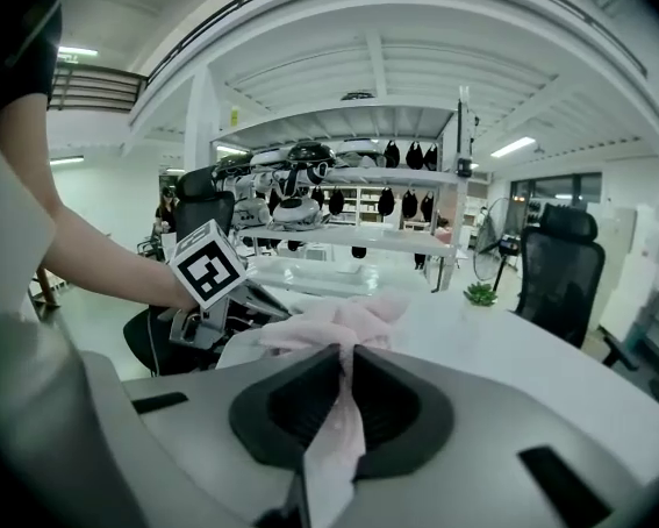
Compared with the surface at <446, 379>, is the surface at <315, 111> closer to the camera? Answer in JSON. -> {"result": false}
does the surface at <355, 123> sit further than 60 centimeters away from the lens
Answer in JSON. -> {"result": true}
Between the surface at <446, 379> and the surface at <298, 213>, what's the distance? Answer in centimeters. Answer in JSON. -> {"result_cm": 123.5}
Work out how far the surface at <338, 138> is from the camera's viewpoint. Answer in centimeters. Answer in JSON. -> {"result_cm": 132.8}
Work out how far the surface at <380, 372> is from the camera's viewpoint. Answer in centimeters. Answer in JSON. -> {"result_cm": 7.7}
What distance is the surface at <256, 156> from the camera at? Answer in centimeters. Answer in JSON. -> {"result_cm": 111.6}
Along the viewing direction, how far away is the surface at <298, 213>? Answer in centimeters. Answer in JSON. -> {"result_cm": 119.5}
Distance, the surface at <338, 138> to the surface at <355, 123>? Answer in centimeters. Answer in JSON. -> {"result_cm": 31.7}
